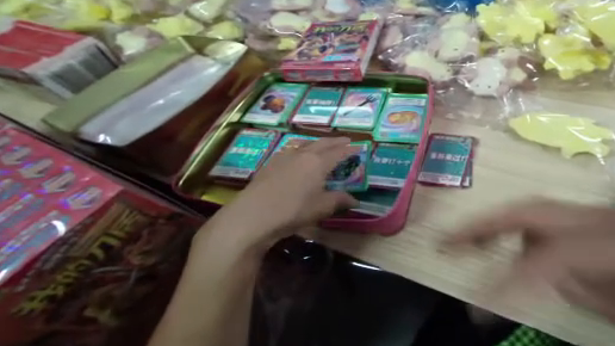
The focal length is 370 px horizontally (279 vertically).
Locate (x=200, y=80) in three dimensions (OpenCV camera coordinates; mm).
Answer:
(-171, -196, 631)

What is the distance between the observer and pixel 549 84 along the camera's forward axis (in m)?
0.439

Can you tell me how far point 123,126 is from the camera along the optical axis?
584 mm

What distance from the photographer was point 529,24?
430mm

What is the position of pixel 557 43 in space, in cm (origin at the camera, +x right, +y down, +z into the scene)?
(32.9, -21.7, 40.6)

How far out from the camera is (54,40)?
2.001ft

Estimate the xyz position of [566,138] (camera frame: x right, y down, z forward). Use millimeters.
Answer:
(288, -39, 375)

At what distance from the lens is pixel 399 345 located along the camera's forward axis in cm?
53.1

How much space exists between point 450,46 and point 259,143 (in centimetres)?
30.9

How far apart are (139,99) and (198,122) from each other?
142mm

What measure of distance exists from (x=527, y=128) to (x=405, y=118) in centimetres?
14.6

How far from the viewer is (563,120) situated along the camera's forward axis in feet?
1.244

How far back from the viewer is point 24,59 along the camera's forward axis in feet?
2.035

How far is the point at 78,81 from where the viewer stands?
60.3cm

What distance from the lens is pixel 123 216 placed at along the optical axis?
12.17 inches

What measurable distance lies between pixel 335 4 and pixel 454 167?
438 mm
